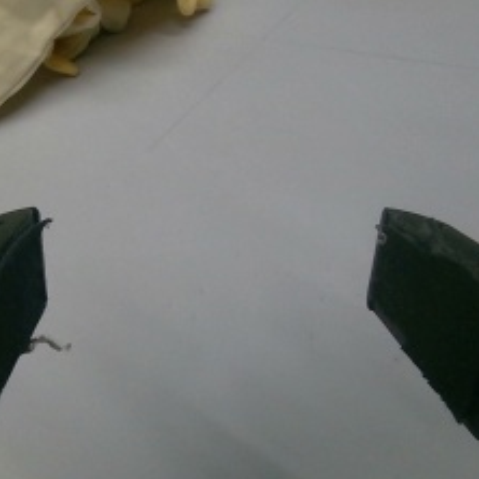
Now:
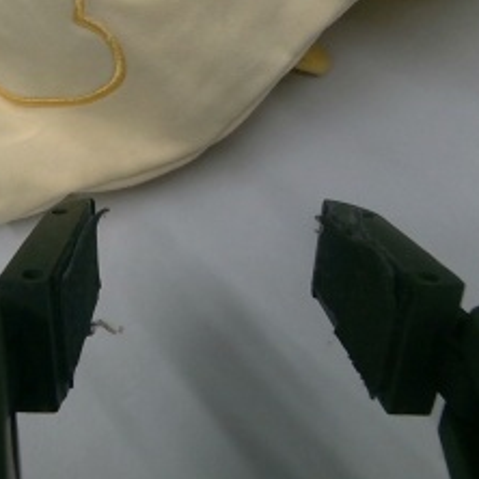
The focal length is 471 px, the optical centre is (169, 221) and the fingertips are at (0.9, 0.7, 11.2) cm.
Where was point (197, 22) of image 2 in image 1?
out of view
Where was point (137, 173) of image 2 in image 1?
out of view
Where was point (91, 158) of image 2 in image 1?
out of view
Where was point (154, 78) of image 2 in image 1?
out of view
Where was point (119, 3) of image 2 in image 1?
out of view
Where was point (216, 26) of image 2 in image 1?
out of view
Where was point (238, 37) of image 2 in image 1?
[9, 44]
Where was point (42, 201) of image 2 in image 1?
out of view
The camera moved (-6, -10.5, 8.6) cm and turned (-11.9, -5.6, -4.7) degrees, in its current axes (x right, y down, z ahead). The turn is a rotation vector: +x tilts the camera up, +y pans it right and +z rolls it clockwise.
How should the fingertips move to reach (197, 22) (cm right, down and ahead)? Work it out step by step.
In image 1: out of view, so can't triangulate
Estimated depth ≈ 15.8 cm
Right of the camera = (x - centre x) × depth / focal length = (197 - 169) × 15.8 / 471 = 0.9 cm
Down from the camera = (y - centre y) × depth / focal length = (22 - 221) × 15.8 / 471 = -6.7 cm
Offset = (right, down, depth) - fingertips = (0.9, -6.7, 15.8) - (0.9, 0.7, 11.2) = (0.0, -7.4, 4.6) cm
Between the fingers? no
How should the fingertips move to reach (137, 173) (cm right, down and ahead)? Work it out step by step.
In image 1: out of view, so can't triangulate
Estimated depth ≈ 17.1 cm
Right of the camera = (x - centre x) × depth / focal length = (137 - 169) × 17.1 / 471 = -1.2 cm
Down from the camera = (y - centre y) × depth / focal length = (173 - 221) × 17.1 / 471 = -1.7 cm
Offset = (right, down, depth) - fingertips = (-1.2, -1.7, 17.1) - (0.9, 0.7, 11.2) = (-2.1, -2.4, 5.9) cm
Between the fingers? no
